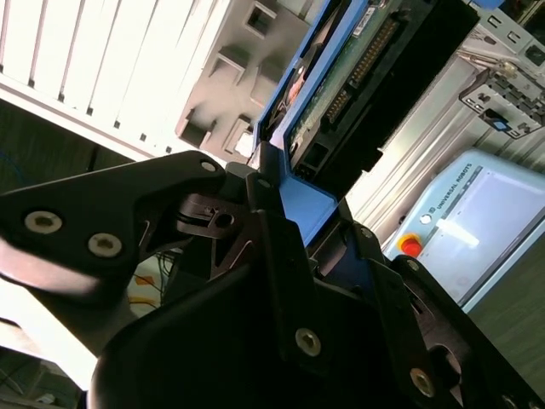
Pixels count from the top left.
how far away is the spot at <526, 89> from the camera in this shot
Use metres. Tell me briefly.
Looks like 0.334 m.
The spot at <381, 160> or the spot at <103, 244>, which one's closer? Tell me briefly.
The spot at <103, 244> is nearer.
How far into the scene is the spot at <138, 296>, counting from the camera? Use metres. Tell me briefly.
Approximately 1.591 m.
Range to the spot at <54, 237>? Use metres. Tell me briefly.
Depth: 0.065 m.
how far away is the spot at <471, 75> from the camera in this shot
Use metres. Tell me briefly.
The camera is 0.446 m from the spot at <471, 75>.
i need the depth for the spot at <420, 166>
Use metres. Tell me briefly.
Roughly 0.517 m.
How far would I have to move to get from the spot at <526, 89> to the spot at <471, 75> in a straight line? Use metres. Tell me briefly.
0.126 m or so.
How far off is the spot at <381, 160> from the spot at <138, 296>? Use metres. Tell me briefly.
I'd say 1.435 m.
